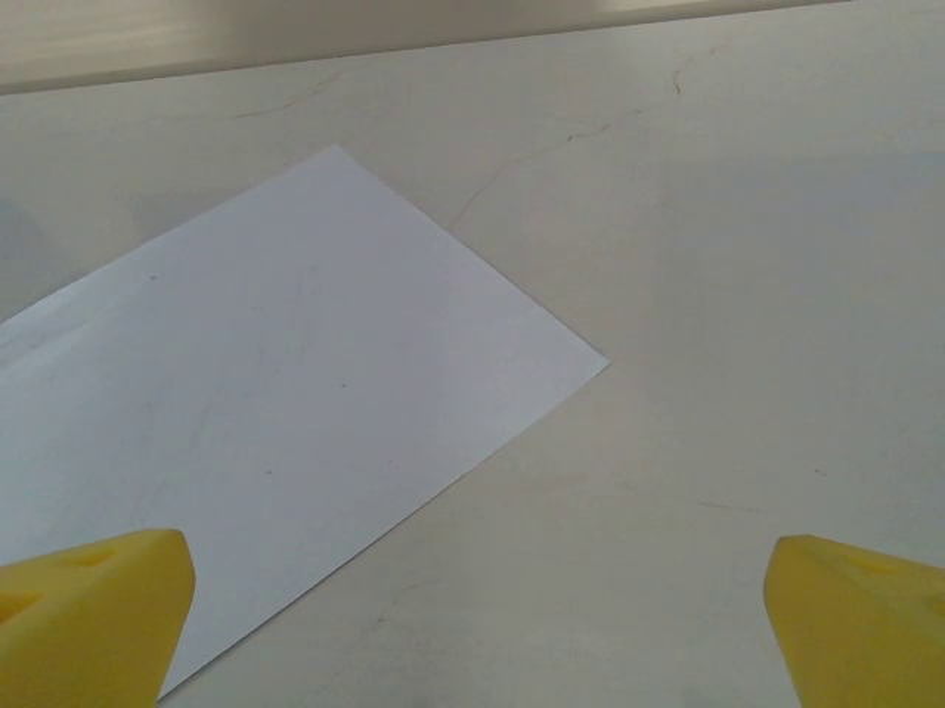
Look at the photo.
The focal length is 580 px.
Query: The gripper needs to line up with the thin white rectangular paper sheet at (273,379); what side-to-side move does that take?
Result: Approximately 77 mm left.
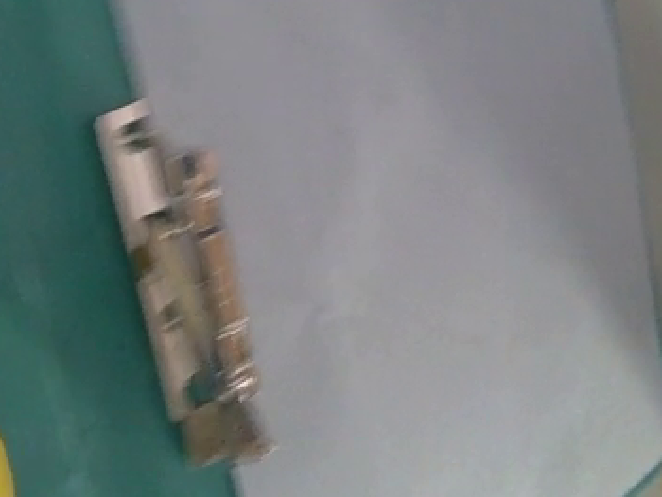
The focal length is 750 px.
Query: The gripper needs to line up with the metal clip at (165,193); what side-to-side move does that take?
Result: Approximately 44 mm left.
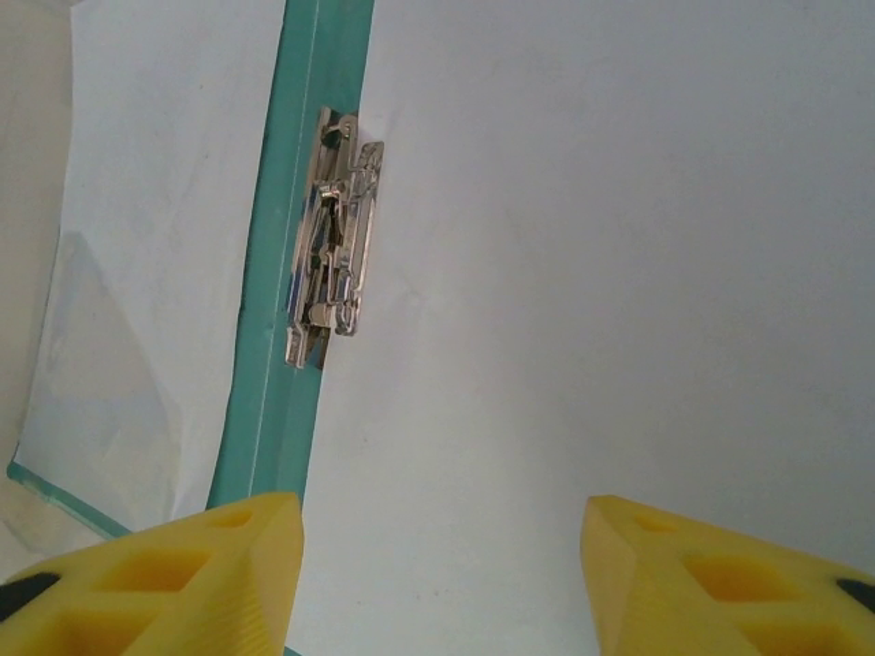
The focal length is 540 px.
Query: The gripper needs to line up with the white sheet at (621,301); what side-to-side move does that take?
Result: Approximately 47 mm right.
